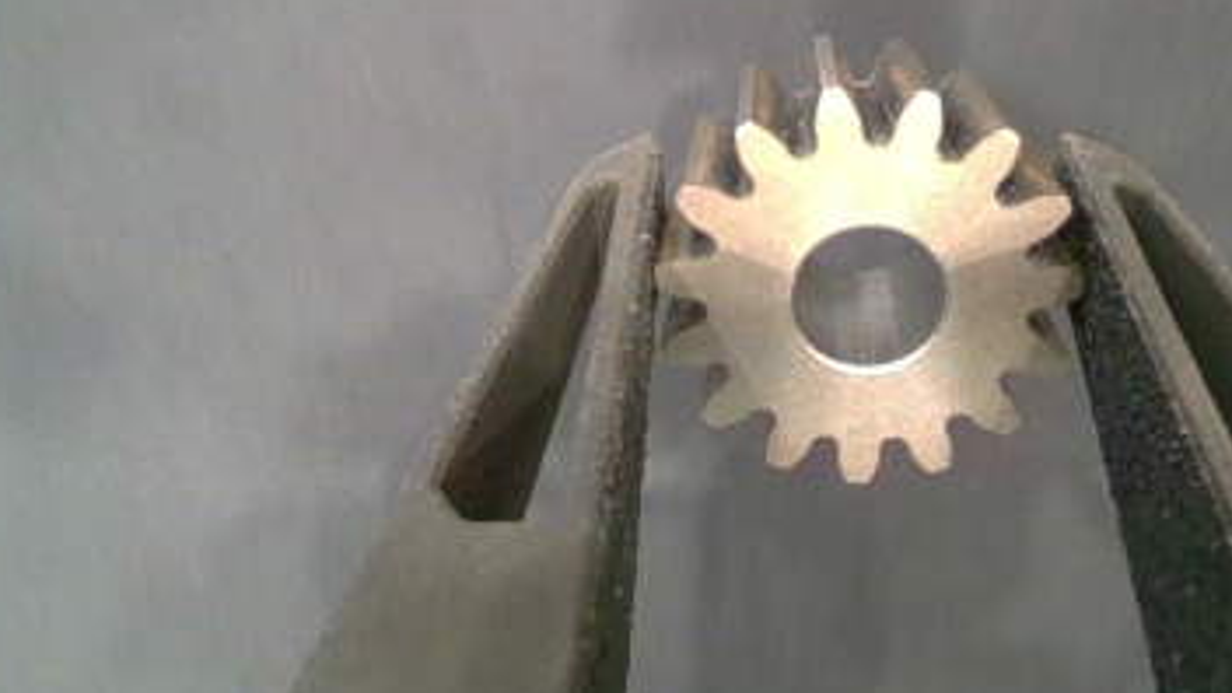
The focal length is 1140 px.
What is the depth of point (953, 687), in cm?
23.7
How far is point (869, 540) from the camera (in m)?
0.229
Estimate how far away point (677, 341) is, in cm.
11.0
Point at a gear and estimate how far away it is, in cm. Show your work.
Position in the image: (887, 166)
Edge pixels: (671, 233), (1076, 291)
Span in pixels = sqrt((1076 - 671)^2 + (291 - 233)^2) = 409 px
Physical span ≈ 3.9 cm
Distance = focal length * physical span / span in pixels = 1140 * 3.9 / 409 = 10.9 cm
